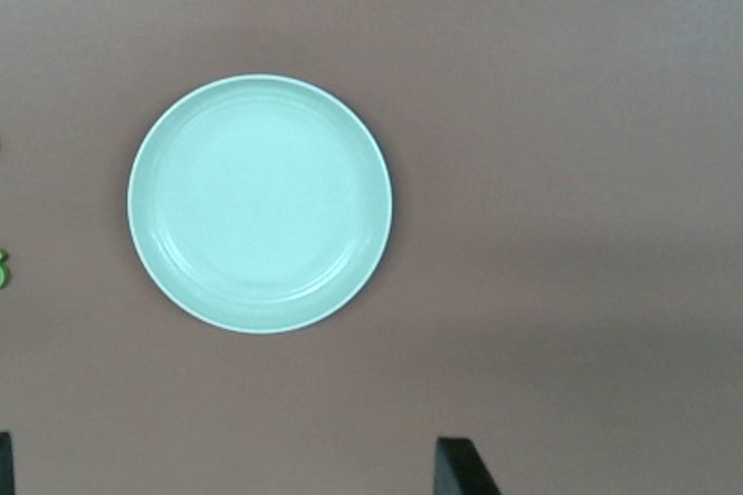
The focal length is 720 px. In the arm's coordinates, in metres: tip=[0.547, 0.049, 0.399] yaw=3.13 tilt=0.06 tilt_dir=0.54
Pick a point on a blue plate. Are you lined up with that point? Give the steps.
Blue plate: at (259, 207)
Spot straight below the gripper: (286, 194)
Offset right in the picture ≈ -0.021 m
Offset up in the picture ≈ -0.010 m
Picture right, in the arm's axes = (cos(yaw), sin(yaw)) = (cos(3.13), sin(3.13)) = (-1.000, 0.012)
Picture up, in the arm's axes = (-sin(yaw), cos(yaw)) = (-0.012, -1.000)
Move = offset right × picture right + offset up × picture up = -0.021 × (-1.000, 0.012) + (-0.010) × (-0.012, -1.000) = (0.021, 0.010) m
Target = tip + move = (0.547, 0.049) + (0.021, 0.010) = (0.568, 0.059) m
Distance to move = √(0.021² + 0.010²) = 0.023 m
Lined up (within 0.02 m)? 0.023 ≥ 0.02, so no
